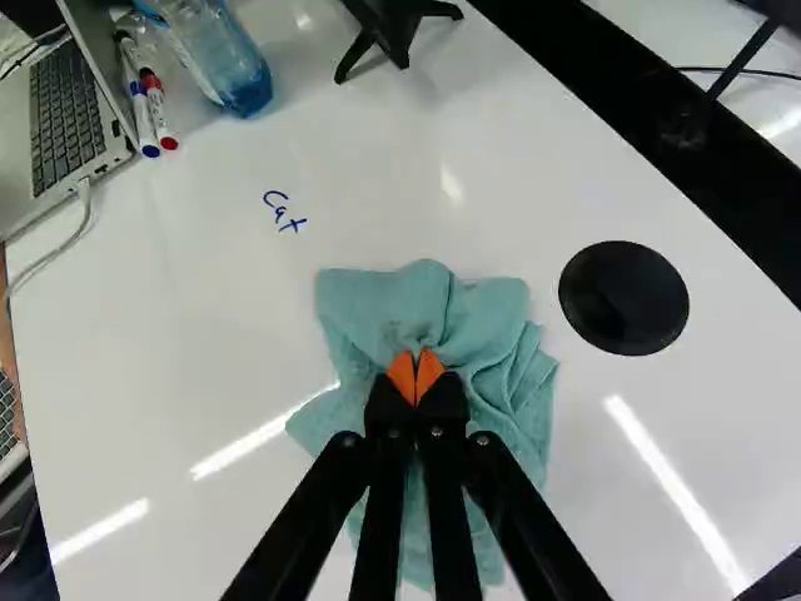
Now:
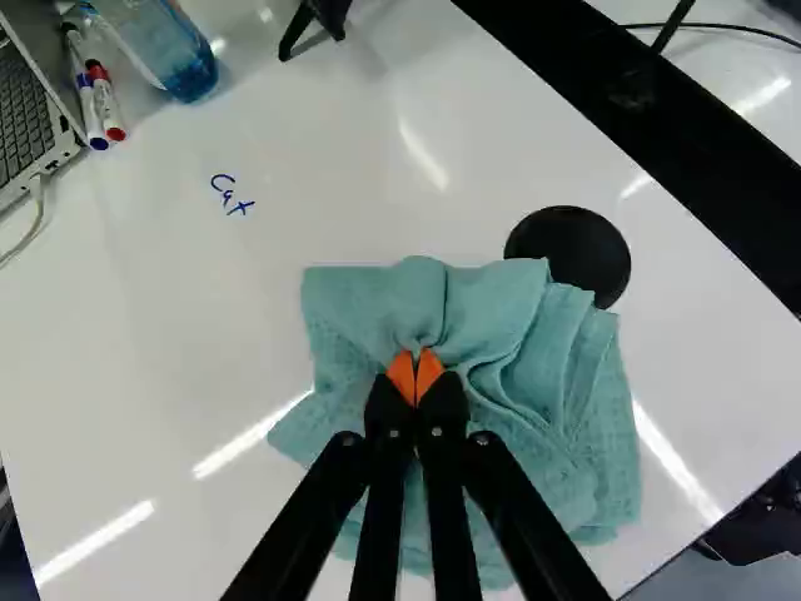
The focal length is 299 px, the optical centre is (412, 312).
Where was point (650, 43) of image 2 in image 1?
[706, 87]
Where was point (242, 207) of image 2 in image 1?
[294, 224]
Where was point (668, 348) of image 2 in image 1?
[728, 393]
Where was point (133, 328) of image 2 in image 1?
[177, 338]
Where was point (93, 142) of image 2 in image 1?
[145, 149]
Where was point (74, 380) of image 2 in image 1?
[112, 386]
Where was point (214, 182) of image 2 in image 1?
[267, 197]
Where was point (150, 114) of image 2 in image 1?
[202, 126]
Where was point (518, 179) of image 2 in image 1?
[573, 212]
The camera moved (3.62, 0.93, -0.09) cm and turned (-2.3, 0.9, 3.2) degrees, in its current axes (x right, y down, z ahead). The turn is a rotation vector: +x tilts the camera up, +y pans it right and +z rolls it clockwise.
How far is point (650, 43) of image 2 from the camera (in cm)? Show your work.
Match in image 1: (706, 87)
Lens distortion: too large to triangulate
Depth ≈ 24.6 cm
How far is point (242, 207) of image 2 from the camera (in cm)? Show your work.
Match in image 1: (294, 224)
Lens distortion: small
Corrected for the turn = (294, 224) rotated by (2.3, -0.9, -3.2) degrees = (282, 217)
Disparity in x = 282 - 242 = 40 px
Pixels from centre = 282 - 412 = -130 px
Depth = (focal length × move right - pixels from centre × move ahead) / disparity = (299 × 3.62 - (-130) × (-0.09)) / 40 = (1082.38 - 11.7) / 40 = 1070.68 / 40 = 26.8 cm
